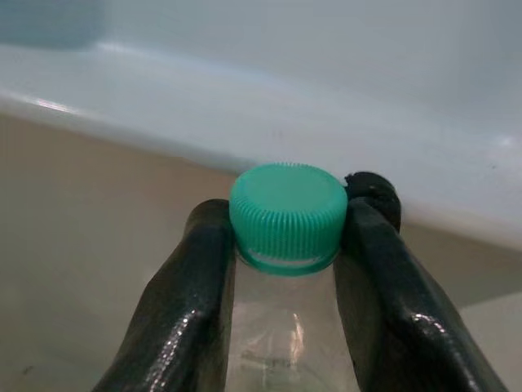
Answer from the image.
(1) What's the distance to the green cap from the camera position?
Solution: 7.7 cm
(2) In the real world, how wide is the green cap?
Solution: 2.8 cm
